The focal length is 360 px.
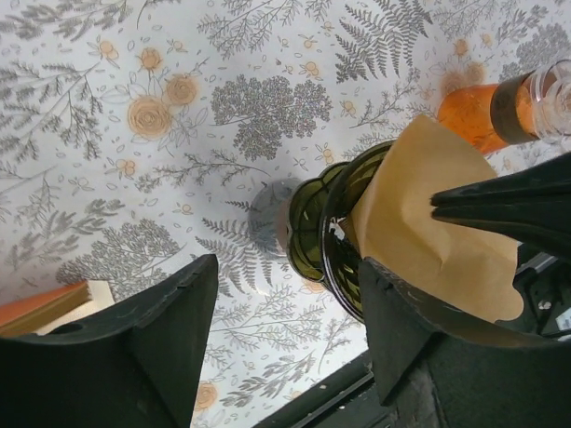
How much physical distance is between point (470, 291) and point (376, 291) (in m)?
0.092

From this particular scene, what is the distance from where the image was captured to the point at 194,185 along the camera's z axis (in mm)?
362

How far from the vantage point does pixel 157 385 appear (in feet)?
0.277

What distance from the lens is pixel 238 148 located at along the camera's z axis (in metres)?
0.375

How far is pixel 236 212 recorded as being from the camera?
1.233 ft

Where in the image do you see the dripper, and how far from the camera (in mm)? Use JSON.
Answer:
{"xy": [322, 231], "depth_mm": 180}

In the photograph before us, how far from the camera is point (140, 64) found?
34.4 centimetres

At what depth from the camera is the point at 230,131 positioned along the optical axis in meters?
0.372

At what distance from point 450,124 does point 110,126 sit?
37.7 centimetres

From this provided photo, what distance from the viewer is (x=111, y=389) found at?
63mm

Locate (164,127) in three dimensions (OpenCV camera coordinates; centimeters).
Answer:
(-11.7, -8.4, 35.2)

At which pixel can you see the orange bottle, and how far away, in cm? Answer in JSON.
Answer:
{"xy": [484, 115], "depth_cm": 38.8}

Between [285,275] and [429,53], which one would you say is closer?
[285,275]

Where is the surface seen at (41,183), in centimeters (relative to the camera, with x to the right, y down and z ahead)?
(-21.6, -2.7, 32.2)

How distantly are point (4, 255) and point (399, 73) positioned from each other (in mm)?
446

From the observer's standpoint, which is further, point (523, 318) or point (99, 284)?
point (523, 318)

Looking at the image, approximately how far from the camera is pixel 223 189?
1.217 ft

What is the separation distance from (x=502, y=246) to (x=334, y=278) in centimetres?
9.1

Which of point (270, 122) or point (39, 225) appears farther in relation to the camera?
point (270, 122)
